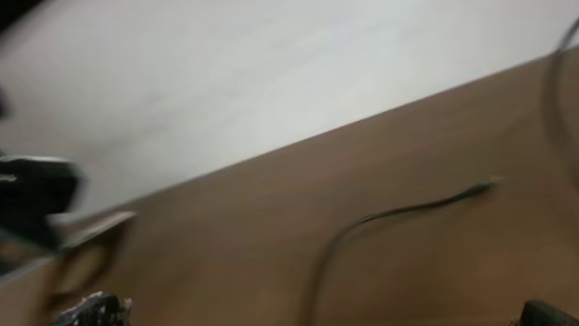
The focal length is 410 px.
(1) Work out how far the point at [418, 270] is from the point at [446, 217]. Give it in cm. Answer in JSON.
Solution: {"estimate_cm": 6.4}
(2) distance camera the point at [446, 217]
Give it in cm. Answer in JSON.
Solution: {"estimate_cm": 36.7}
(3) Figure out whether the point at [181, 0] or the point at [418, 270] is nearer the camera. Answer in JSON.
Solution: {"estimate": "point at [418, 270]"}
(4) How far is the point at [160, 23] from where the picture was taken? Give it in cm. Answer in JSON.
Solution: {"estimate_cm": 67.0}
(5) Give the depth of the point at [523, 175] relative to the camera. Give it in cm. Answer in JSON.
Solution: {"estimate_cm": 35.6}
(6) What is the depth value of the point at [314, 217]? Give it in cm. Answer in JSON.
Solution: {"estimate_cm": 48.3}
